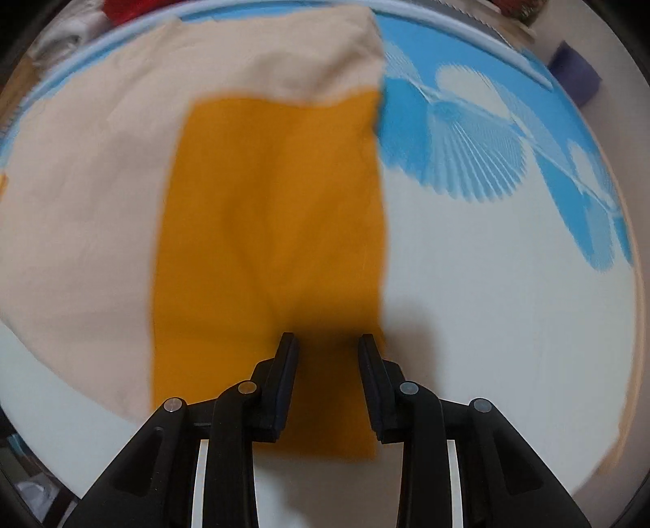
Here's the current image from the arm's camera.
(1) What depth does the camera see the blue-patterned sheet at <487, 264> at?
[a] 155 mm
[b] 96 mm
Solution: [a]
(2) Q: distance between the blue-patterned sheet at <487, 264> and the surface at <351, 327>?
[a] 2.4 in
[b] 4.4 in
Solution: [b]
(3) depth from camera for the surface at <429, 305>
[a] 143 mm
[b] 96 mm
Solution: [a]
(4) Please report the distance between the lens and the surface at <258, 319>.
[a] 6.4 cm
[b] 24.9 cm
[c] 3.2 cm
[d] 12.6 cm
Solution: [d]
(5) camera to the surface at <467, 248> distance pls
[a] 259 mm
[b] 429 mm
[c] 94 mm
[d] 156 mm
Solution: [d]
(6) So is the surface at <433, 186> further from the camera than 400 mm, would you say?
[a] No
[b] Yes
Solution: [a]
